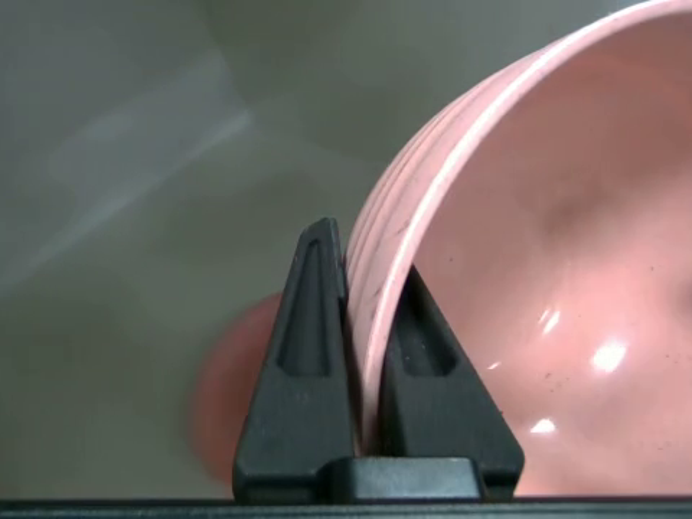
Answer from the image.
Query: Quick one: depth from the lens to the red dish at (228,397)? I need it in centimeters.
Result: 33.6cm
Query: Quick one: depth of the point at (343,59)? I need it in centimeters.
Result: 44.3cm
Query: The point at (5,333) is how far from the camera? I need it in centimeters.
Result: 41.8cm
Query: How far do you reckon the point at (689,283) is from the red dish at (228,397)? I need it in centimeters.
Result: 28.0cm
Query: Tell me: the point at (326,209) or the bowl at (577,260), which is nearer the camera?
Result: The bowl at (577,260)
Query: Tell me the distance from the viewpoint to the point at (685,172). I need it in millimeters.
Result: 155mm
